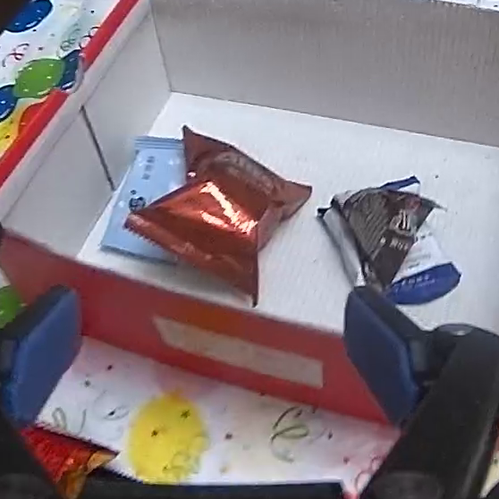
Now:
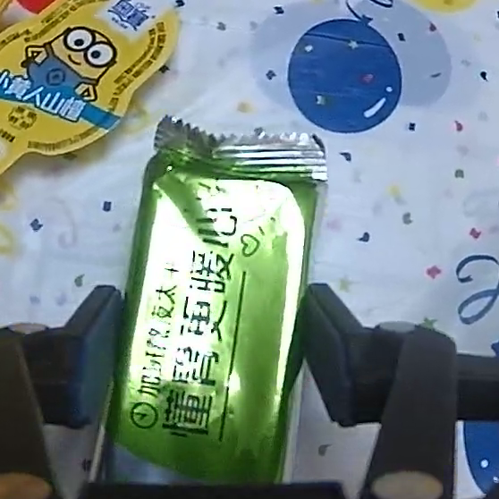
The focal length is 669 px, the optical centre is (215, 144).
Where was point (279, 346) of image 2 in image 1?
out of view
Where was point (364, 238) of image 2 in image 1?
out of view
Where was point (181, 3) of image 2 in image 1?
out of view
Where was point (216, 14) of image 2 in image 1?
out of view
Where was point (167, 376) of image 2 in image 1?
out of view
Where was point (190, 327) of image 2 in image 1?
out of view
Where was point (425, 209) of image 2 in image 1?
out of view
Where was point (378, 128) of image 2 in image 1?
out of view
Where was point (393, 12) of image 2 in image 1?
out of view
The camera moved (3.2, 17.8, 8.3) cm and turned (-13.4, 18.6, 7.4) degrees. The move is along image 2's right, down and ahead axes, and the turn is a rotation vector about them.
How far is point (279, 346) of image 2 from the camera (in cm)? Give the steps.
In image 1: out of view, so can't triangulate
Estimated depth ≈ 13.3 cm
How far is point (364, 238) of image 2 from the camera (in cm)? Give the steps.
In image 1: out of view, so can't triangulate
Estimated depth ≈ 19.4 cm
